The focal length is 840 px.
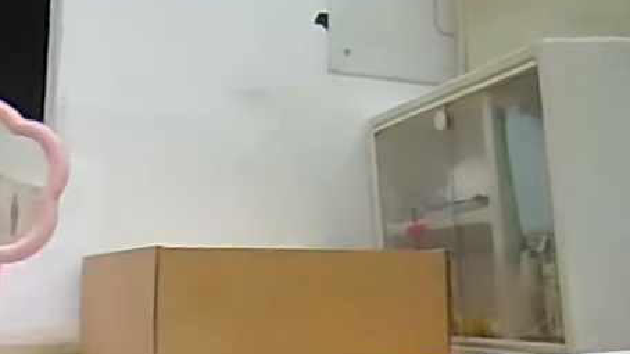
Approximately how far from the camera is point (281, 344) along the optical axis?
72.1 centimetres

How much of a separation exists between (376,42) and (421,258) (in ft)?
1.265

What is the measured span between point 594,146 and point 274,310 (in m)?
0.302

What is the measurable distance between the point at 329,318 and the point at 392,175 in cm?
27.5

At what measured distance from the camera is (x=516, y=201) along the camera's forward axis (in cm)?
74.4

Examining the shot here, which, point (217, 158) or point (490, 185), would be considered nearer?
point (490, 185)

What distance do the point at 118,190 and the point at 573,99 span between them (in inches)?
20.44

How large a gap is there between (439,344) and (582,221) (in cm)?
15.9

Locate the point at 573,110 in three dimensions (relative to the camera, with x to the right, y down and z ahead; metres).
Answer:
(0.214, -0.055, 0.686)

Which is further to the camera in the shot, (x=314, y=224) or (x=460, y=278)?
(x=314, y=224)

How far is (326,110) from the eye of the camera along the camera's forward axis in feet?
3.247

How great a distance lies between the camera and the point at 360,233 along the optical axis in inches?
38.35

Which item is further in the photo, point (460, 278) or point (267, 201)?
point (267, 201)

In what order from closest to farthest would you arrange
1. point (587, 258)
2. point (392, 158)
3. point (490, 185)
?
point (587, 258), point (490, 185), point (392, 158)

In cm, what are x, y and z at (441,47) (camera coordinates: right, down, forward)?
(16.4, -16.6, 107.3)

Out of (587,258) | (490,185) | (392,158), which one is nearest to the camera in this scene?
(587,258)

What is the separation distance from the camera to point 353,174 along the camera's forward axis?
0.985 metres

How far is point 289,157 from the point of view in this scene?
993 millimetres

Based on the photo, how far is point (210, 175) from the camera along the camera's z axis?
3.245 ft

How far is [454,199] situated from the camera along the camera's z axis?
0.834 m

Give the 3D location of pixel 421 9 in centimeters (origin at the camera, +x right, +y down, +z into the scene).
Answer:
(13.7, -21.6, 107.2)

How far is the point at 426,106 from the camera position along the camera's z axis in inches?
34.28

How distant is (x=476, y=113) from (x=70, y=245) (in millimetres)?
411
